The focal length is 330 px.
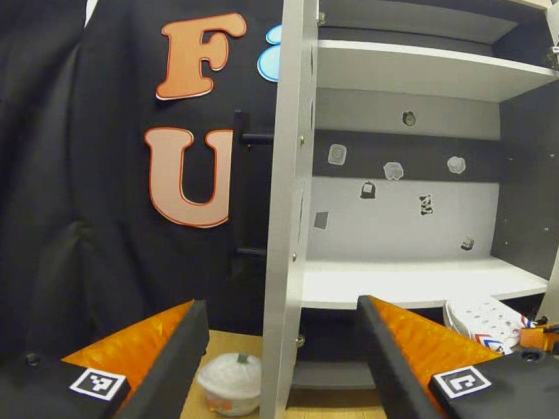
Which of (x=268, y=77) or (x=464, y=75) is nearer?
(x=464, y=75)

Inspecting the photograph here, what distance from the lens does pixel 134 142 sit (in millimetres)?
863

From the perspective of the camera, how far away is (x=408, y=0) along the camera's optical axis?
19.32 inches

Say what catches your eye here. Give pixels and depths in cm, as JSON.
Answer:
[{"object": "white lidded cup", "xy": [232, 382], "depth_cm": 51.8}]

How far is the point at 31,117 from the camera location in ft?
2.15

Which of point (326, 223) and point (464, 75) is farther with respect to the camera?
point (326, 223)

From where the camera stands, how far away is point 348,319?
73.9 cm

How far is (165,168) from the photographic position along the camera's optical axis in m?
0.85

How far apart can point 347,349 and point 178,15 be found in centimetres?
118.3

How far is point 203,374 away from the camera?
0.53 meters

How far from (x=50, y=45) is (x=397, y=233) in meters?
1.18

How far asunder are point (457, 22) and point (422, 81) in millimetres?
233

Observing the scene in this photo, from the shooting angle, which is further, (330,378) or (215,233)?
(215,233)

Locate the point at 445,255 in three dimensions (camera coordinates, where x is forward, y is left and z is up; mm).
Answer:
(697, -397, -141)

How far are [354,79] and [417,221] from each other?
1.273 feet

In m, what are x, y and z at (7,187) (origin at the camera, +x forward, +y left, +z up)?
(0.588, 0.679, 0.023)

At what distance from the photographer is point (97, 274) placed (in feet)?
2.73

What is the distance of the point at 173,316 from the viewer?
0.14 m
